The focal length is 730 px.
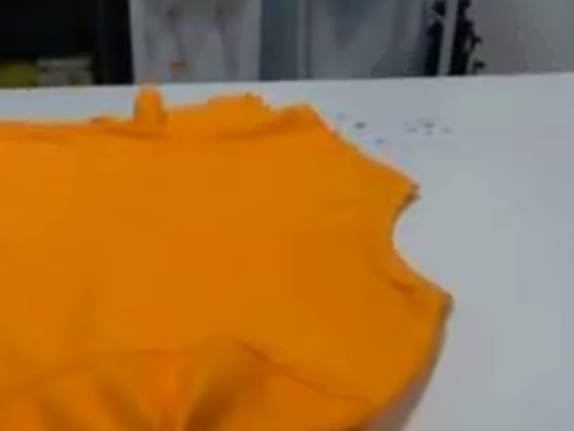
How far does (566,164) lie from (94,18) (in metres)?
1.683

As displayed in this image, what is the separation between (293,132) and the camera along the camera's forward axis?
0.610 metres

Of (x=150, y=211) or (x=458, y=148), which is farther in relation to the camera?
(x=458, y=148)

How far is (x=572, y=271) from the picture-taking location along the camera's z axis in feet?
1.395

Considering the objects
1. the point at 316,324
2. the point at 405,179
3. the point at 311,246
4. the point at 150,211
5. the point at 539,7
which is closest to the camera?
the point at 316,324

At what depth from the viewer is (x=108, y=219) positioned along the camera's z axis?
0.460m

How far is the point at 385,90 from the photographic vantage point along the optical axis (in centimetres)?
74.7

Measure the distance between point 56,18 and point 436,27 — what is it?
100.8cm

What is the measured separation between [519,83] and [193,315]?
0.513 meters

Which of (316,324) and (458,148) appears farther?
(458,148)

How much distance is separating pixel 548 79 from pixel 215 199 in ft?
1.406

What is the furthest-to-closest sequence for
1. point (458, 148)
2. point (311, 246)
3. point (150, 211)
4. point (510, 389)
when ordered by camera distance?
1. point (458, 148)
2. point (150, 211)
3. point (311, 246)
4. point (510, 389)

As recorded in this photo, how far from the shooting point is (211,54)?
175.6 centimetres

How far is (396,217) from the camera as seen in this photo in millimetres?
479

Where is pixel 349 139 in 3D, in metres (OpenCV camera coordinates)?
(0.046, -0.059, 0.614)

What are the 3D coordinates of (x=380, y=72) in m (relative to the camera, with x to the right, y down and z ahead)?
(0.245, -0.392, 2.169)

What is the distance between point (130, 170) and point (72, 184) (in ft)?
0.152

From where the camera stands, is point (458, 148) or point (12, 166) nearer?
point (12, 166)

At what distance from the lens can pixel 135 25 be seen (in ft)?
5.552

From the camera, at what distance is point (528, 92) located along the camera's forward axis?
2.435ft

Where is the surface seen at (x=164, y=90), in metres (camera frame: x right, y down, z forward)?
(-0.128, -0.128, 0.755)

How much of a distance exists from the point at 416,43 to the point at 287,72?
36.0cm

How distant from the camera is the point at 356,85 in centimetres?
76.6
